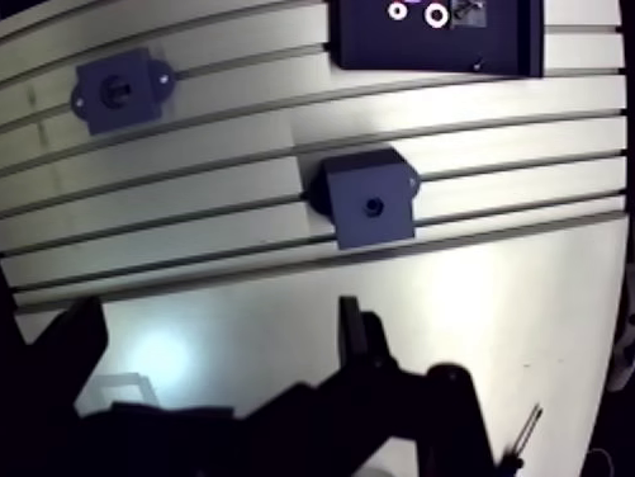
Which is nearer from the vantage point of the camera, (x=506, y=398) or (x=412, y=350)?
(x=412, y=350)

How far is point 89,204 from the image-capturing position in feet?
1.649

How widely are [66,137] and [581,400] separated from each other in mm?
769

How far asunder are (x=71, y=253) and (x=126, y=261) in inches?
2.81

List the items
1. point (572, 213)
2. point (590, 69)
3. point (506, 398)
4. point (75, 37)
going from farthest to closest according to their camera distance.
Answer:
1. point (506, 398)
2. point (572, 213)
3. point (590, 69)
4. point (75, 37)

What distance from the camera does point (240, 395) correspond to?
0.587 meters

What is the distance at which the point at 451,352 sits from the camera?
1.887ft

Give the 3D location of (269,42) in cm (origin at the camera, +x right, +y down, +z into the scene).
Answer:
(-4.7, -19.3, 45.1)

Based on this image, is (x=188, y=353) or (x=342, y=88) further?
(x=188, y=353)

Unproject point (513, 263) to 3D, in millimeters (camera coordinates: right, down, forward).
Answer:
(230, 28, 535)

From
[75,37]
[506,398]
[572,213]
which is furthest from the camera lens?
[506,398]

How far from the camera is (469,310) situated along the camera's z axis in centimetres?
55.6

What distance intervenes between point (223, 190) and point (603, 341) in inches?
21.28

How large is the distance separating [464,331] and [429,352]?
0.050m

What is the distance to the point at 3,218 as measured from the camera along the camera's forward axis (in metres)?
0.504

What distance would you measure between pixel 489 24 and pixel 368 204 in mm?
229

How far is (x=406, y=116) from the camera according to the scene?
18.99 inches

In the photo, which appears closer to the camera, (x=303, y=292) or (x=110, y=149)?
(x=110, y=149)

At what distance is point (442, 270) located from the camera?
21.13 inches

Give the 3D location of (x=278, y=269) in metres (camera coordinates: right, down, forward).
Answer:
(-0.043, 0.034, 0.538)

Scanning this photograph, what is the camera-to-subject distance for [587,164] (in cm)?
50.6

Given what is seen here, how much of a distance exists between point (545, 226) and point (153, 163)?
1.469 feet

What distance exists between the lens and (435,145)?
19.47 inches
